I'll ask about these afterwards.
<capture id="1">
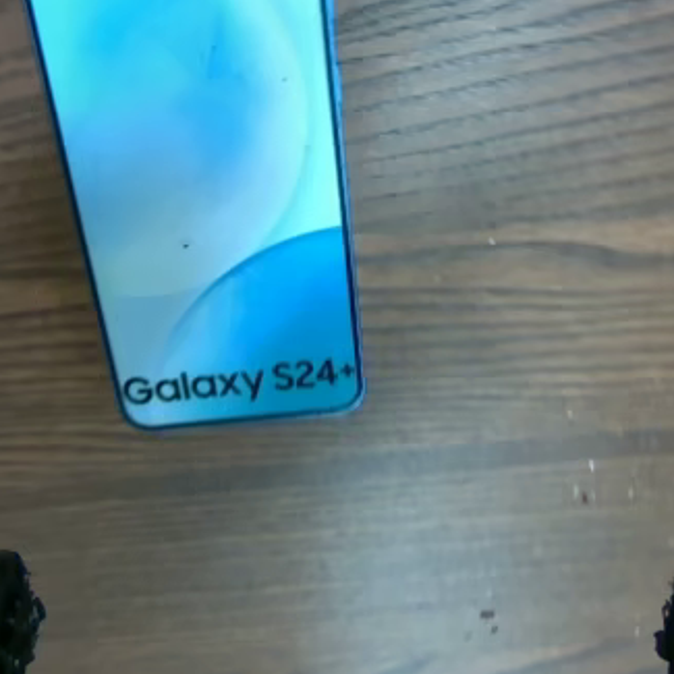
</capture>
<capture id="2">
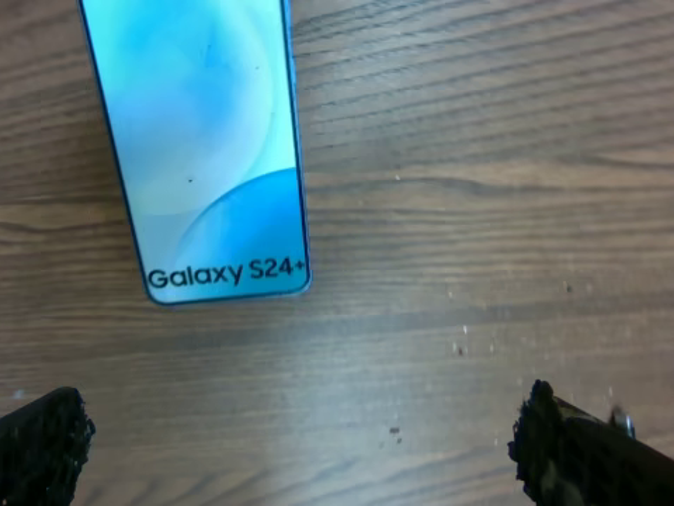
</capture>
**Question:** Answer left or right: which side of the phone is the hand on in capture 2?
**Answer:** Right.

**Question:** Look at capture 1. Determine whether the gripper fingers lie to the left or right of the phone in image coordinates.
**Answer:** Right.

